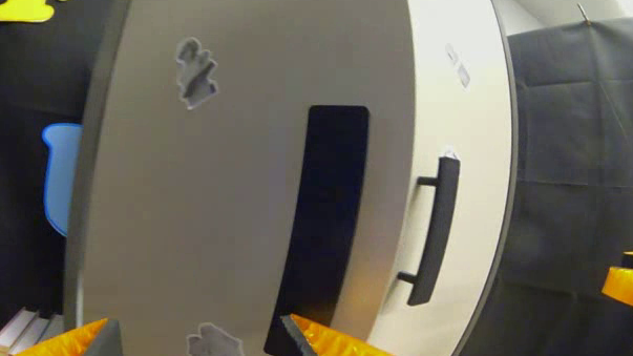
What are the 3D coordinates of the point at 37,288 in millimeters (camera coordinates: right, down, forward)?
(-619, 316, 542)

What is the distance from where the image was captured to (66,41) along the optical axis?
60.2 centimetres

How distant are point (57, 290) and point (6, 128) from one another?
0.47m

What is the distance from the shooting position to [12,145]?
20.51 inches

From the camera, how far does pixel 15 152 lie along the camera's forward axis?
526 mm

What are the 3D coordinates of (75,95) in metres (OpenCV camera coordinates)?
(-0.551, -0.227, 0.613)

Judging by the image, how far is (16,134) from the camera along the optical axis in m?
0.53

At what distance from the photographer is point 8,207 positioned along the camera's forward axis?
51.2 cm

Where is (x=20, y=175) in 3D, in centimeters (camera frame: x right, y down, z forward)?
(-64.9, 0.1, 53.4)

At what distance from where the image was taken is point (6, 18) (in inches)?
19.45

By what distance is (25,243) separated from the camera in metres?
0.53

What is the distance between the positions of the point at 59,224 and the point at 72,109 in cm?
31.2

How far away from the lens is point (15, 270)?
0.51 metres

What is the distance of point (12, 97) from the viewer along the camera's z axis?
1.702 ft

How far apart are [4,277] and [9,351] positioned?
42.9cm
